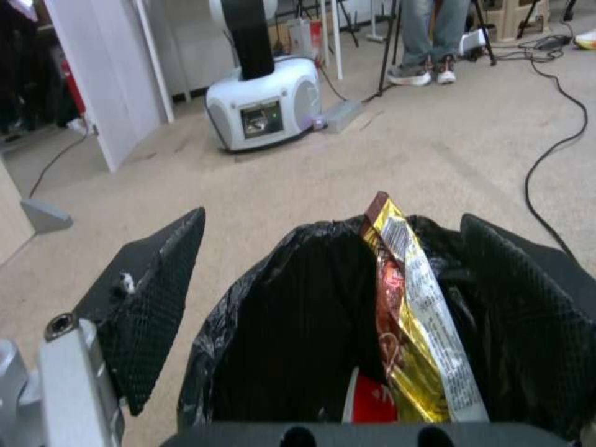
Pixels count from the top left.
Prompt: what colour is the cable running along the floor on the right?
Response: the cable is black.

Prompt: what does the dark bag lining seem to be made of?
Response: it seems to be made of thin plastic.

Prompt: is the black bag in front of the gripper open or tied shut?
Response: the black bag is open at the top.

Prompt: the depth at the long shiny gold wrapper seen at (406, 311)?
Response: That's 28.4 cm.

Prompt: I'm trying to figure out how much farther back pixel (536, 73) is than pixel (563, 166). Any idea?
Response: I'd say 56.7 cm.

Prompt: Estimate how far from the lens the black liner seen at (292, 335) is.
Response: 33.6 cm, roughly.

